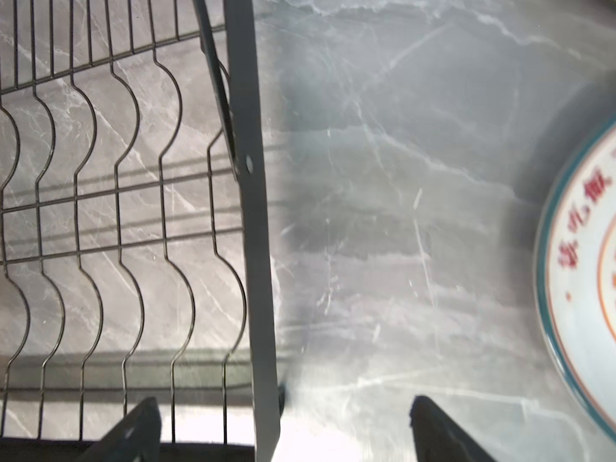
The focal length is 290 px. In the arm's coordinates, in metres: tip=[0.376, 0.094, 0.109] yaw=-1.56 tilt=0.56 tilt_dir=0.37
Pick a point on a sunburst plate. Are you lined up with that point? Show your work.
Sunburst plate: pixel (594, 222)
Where the gripper would land: (320, 340)
Gap right in the picture ≈ 0.150 m
Gap up in the picture ≈ 0.068 m
Picture right, in the arm's axes = (cos(yaw), sin(yaw)) = (cos(-1.56), sin(-1.56)) = (0.011, -1.000)
Picture up, in the arm's axes = (-sin(yaw), cos(yaw)) = (1.000, 0.011)
Move = gap right × picture right + gap up × picture up = 0.150 × (0.011, -1.000) + 0.068 × (1.000, 0.011) = (0.070, -0.149) m
New position = tip + move = (0.376, 0.094) + (0.070, -0.149) = (0.446, -0.055) m
Distance to move = √(0.070² + (-0.149)²) = 0.165 m
Lined up (within 0.02 m)? 0.165 ≥ 0.02, so no
